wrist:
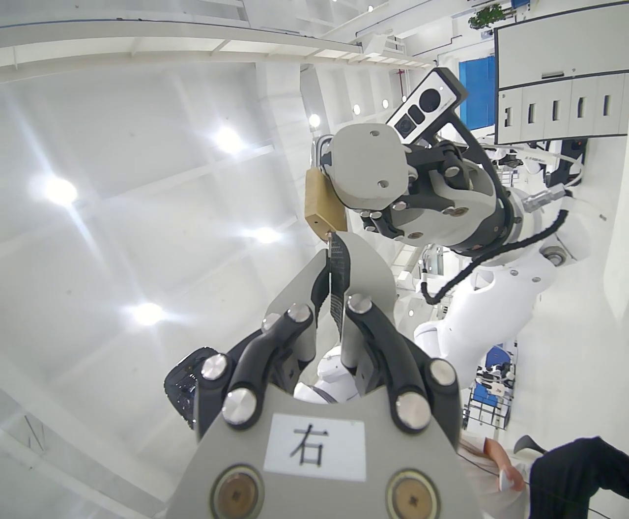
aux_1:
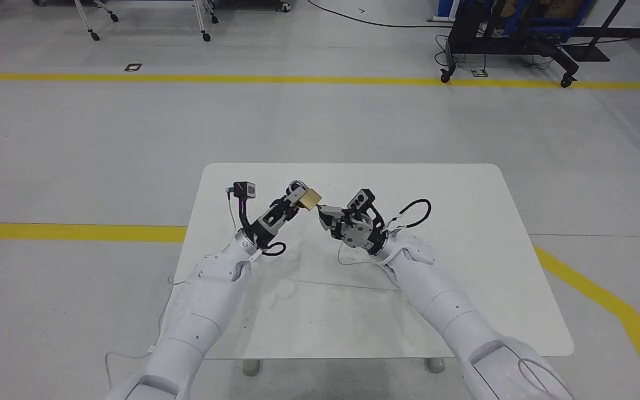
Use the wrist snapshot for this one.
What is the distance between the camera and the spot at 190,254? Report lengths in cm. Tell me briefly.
318 centimeters.
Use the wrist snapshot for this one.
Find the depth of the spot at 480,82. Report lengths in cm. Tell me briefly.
140 centimeters.
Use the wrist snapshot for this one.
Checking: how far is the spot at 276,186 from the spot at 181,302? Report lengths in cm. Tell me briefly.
Close to 233 centimeters.
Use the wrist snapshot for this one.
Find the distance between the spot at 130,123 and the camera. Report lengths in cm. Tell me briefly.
The spot at 130,123 sits about 256 centimeters away.
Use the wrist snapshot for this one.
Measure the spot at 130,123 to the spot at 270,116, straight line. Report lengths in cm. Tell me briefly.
About 190 centimeters, straight-line.
